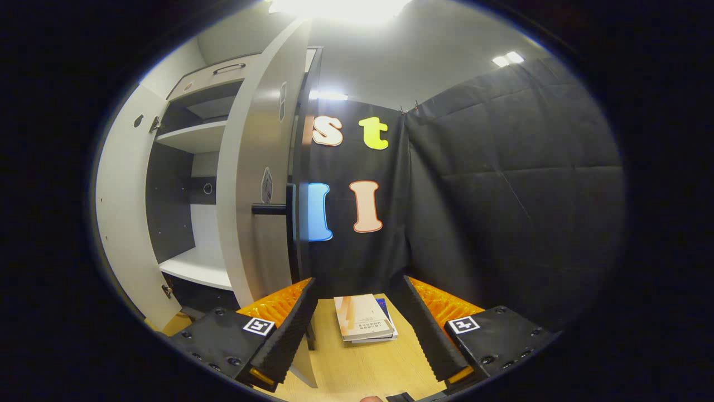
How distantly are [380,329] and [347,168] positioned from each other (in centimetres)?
89.9

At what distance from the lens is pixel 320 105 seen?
976 mm

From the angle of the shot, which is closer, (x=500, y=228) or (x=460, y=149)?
(x=500, y=228)

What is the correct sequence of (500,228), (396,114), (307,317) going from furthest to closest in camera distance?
(396,114), (500,228), (307,317)

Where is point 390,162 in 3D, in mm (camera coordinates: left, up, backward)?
(-215, 317, -1113)

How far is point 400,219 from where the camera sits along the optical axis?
1090 mm

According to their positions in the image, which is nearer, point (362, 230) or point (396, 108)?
point (362, 230)

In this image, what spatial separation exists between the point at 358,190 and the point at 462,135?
25.70 inches

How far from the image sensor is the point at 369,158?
1056mm

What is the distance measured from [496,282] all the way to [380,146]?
108.4cm

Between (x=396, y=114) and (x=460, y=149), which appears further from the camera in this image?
(x=396, y=114)

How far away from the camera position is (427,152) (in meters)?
0.961

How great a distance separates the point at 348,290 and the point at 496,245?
2.756 feet

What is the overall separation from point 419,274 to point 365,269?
32.6cm

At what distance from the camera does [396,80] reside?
1215 millimetres

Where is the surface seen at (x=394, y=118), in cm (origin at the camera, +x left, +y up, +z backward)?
(-27.5, 74.5, -117.9)

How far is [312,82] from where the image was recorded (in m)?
0.339

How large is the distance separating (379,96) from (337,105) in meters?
0.448

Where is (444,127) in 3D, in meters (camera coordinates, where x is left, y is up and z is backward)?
(-0.480, 0.487, -0.818)

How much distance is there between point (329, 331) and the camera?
22.01 inches

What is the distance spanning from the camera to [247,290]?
0.102 meters

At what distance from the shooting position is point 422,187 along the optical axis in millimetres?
997

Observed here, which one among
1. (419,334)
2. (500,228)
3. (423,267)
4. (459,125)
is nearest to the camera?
(419,334)
